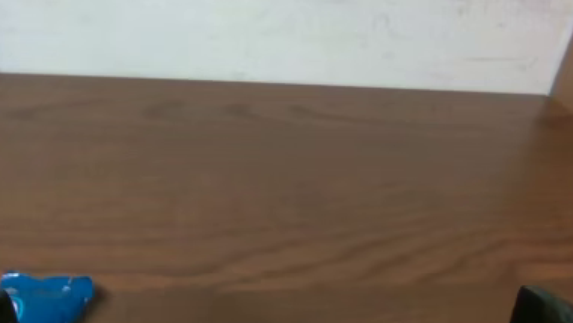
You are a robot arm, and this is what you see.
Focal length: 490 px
Which is nearer to us in this shot, the spot at [456, 254] or the spot at [533, 74]?
The spot at [456, 254]

ok so the spot at [442, 171] and the spot at [389, 222], which one is further away from the camera in this shot
The spot at [442, 171]

Out of the spot at [24, 24] and the spot at [296, 195], which one is the farther away?
The spot at [24, 24]

